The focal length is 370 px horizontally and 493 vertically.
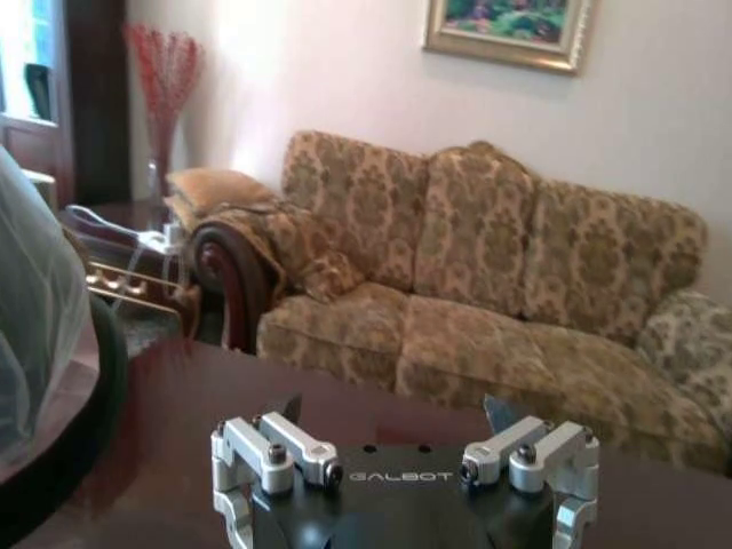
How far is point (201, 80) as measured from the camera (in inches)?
92.26

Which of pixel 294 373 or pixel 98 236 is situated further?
pixel 98 236

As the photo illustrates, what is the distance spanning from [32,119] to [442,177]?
2324mm

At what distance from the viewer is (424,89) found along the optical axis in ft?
7.033

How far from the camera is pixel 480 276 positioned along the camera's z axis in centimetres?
189.9

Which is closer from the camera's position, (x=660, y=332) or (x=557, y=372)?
(x=557, y=372)

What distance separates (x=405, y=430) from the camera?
86.8cm

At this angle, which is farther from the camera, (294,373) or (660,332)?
(660,332)

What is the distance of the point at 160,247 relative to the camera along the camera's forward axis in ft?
5.280

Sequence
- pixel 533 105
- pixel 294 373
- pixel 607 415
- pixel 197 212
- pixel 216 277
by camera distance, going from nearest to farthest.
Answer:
pixel 294 373, pixel 607 415, pixel 216 277, pixel 197 212, pixel 533 105

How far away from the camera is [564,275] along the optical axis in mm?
1830

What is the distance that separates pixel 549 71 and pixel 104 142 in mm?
2656

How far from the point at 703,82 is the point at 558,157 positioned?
0.726 m

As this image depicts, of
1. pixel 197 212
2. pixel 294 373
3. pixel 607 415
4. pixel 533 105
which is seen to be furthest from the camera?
pixel 533 105

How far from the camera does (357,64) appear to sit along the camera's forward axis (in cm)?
217.9

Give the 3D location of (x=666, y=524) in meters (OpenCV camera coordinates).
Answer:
(0.598, 0.371, 0.748)

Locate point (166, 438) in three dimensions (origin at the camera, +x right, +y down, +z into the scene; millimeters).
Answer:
(-403, 235, 729)

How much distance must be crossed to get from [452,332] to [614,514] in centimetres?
81.6

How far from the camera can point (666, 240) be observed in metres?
1.763

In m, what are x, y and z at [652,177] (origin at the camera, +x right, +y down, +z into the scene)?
(1.543, -0.419, 2.025)

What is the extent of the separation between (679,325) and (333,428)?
164.2cm

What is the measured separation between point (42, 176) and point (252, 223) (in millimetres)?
1290

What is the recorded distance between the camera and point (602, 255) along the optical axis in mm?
1799
